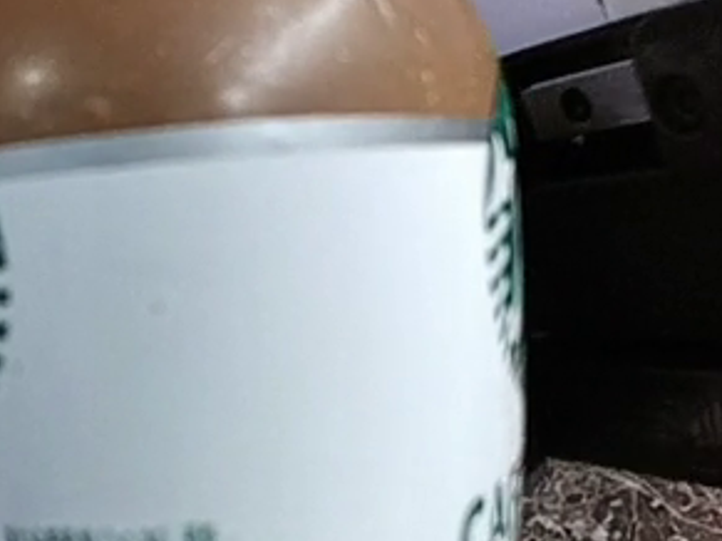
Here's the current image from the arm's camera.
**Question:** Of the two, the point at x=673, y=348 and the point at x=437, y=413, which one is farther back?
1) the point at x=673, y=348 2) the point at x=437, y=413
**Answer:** 1

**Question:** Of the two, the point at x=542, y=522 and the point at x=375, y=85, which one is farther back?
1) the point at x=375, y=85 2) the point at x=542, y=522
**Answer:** 2

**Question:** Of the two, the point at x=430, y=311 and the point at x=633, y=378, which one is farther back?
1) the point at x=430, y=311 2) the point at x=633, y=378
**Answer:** 2

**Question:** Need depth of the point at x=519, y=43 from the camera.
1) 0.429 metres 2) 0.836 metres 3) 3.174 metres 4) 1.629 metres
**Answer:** 2

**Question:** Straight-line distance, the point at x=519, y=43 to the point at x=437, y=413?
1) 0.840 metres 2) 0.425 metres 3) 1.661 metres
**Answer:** 1

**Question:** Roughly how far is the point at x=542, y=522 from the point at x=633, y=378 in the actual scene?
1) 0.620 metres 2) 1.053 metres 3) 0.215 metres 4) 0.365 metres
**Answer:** 4

